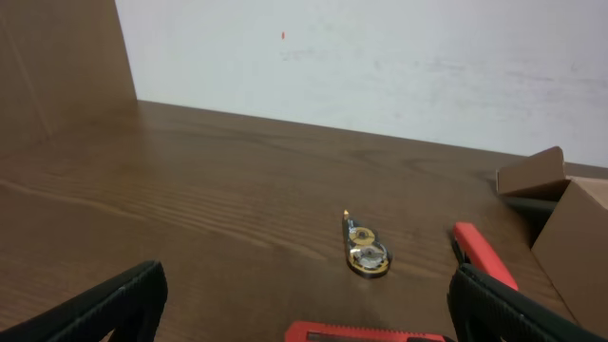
the box located at (571, 243) horizontal side vs hand ... right
